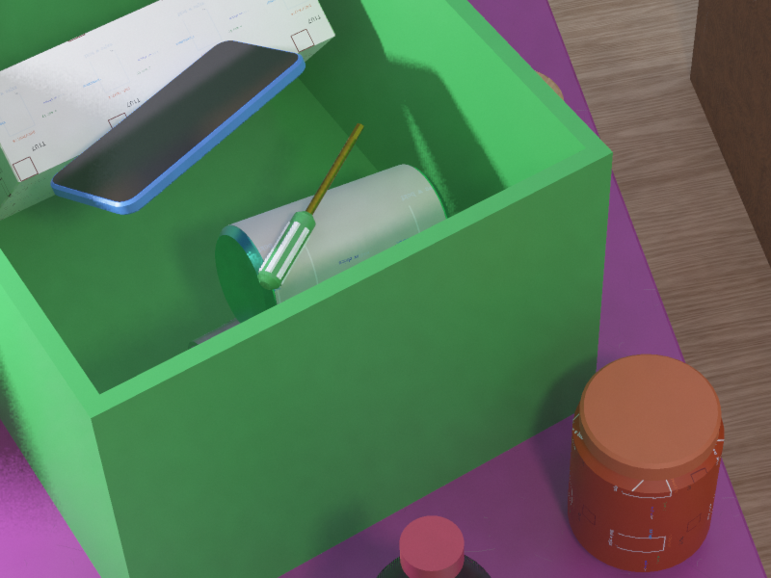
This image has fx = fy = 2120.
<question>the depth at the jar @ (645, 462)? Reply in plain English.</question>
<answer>Maybe 110 centimeters.</answer>
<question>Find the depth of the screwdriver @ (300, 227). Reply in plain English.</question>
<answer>The screwdriver @ (300, 227) sits about 114 centimeters away.</answer>
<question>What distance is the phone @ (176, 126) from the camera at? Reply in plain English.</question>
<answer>It's roughly 116 centimeters from the lens.</answer>
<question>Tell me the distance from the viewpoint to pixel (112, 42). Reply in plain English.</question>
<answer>Close to 121 centimeters.</answer>
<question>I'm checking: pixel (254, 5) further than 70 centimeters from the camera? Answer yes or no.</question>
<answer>yes</answer>
